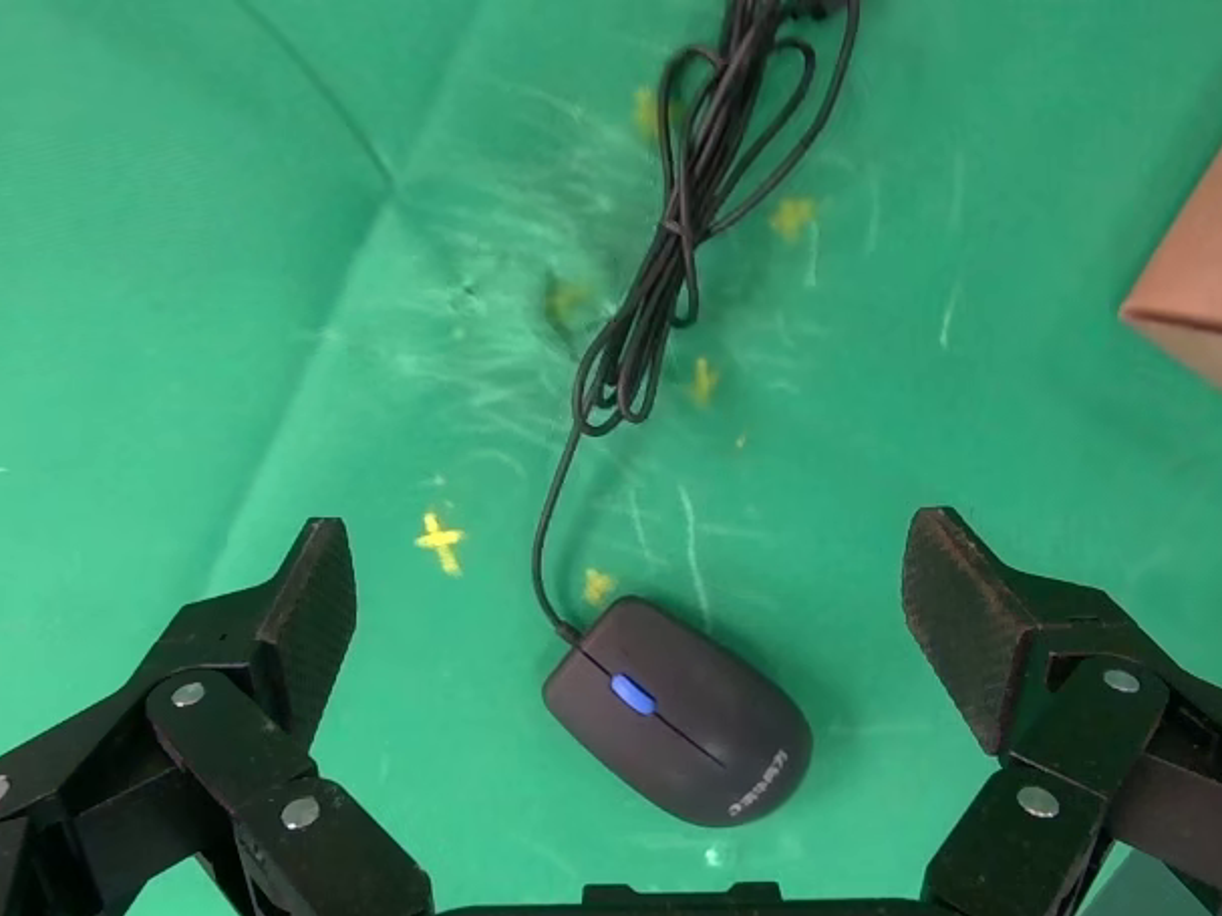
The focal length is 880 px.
Test: the small black oval mouse width greater than 0.13 m? (yes/no)
Answer: No.
